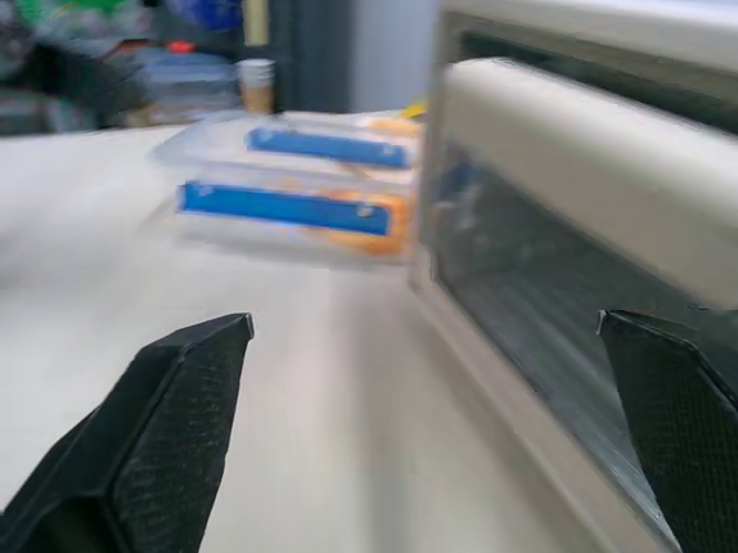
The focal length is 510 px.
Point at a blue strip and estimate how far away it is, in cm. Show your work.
Location: (292, 208)
Opposite edges: (180, 195), (390, 220)
Size in the image = √((390 − 180)² + (220 − 195)²) = 211 px
Actual size ≈ 14.9 cm
Distance from the camera = focal length × actual size / size in the image = 510 × 14.9 / 211 = 36.0 cm
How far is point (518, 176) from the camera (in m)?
0.169
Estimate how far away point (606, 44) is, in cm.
16.5
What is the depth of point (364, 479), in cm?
22.5
